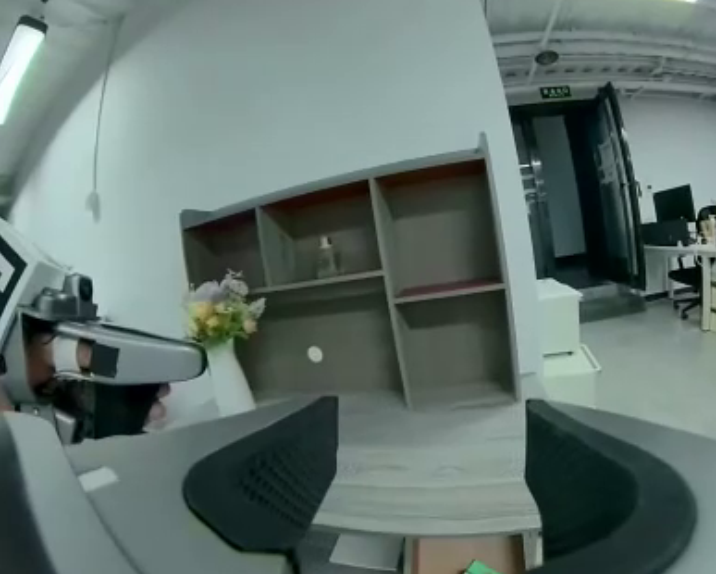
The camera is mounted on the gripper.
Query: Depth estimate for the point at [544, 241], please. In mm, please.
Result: 2915
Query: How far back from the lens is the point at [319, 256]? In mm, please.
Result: 711
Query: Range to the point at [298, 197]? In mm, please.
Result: 671
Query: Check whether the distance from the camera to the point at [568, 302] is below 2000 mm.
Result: yes
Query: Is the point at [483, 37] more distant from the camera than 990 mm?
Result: no
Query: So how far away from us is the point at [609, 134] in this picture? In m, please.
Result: 1.949
